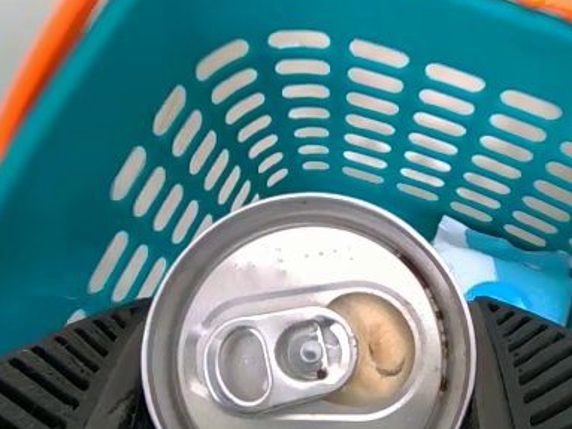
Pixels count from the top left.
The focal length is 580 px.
The teal basket seen at 474,24 lies at roughly 8.5 in from the camera.
The spot at pixel 300,402 lies at roughly 3.9 in from the camera.
The purple can seen at 235,265 lies at roughly 4.3 in from the camera.
The spot at pixel 344,263 lies at roughly 4.2 in from the camera.
The spot at pixel 327,145 lies at roughly 13.0 in from the camera.
The spot at pixel 381,371 lies at roughly 3.9 in from the camera.
Comparing the spot at pixel 157,97 and the spot at pixel 78,23, the smaller distance from the camera belongs to the spot at pixel 78,23.
The scene depth at the spot at pixel 136,241 is 9.5 in.
